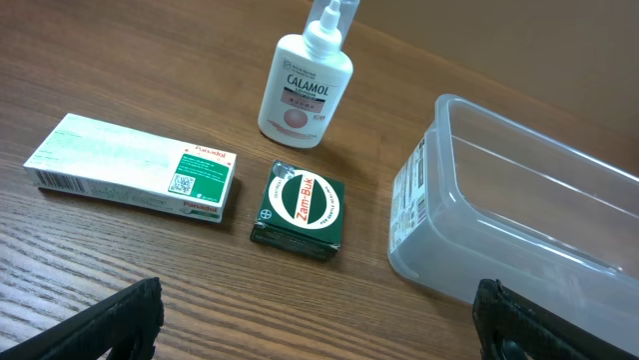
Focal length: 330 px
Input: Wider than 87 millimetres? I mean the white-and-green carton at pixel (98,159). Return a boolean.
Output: False
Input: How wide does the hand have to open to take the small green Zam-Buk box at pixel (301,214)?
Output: 6.0 centimetres.
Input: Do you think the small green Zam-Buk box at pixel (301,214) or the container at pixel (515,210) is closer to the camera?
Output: The small green Zam-Buk box.
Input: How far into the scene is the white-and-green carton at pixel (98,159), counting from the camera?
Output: 20.8 centimetres.
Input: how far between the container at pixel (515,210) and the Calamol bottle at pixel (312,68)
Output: 25.4 centimetres.
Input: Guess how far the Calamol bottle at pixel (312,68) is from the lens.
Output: 24.3 centimetres.
